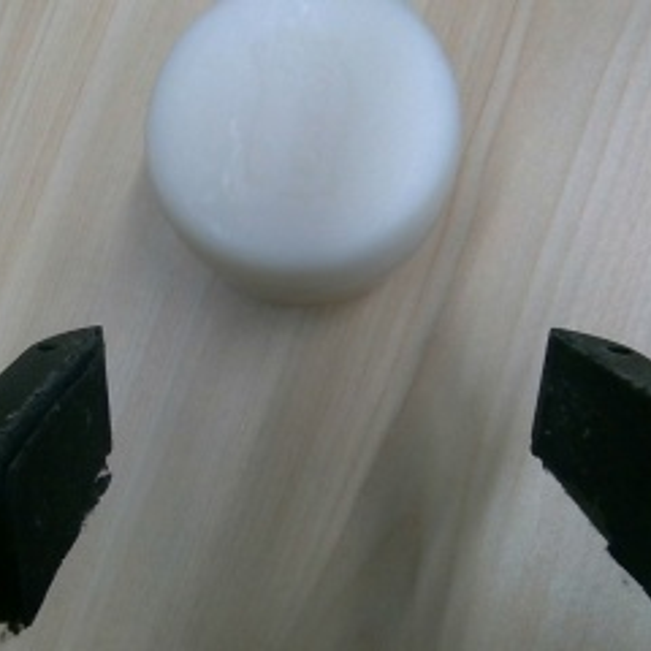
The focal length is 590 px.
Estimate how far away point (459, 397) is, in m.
0.139
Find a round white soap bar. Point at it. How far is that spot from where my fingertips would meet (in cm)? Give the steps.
Where the fingertips would meet: pixel (321, 364), depth ≈ 11.4 cm
Round white soap bar: pixel (305, 120), depth ≈ 11.5 cm
Ahead = object depth - fingertip depth = 11.5 - 11.4 = 0.1 cm
Right of the fingertips ≈ -0.3 cm
Down from the fingertips ≈ -4.8 cm
Straight-line distance = sqrt(ahead^2 + right^2 + down^2) = sqrt(0.1^2 + (-0.3)^2 + (-4.8)^2) = 4.8 cm
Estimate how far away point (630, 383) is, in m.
0.076
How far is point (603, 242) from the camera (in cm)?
13.7
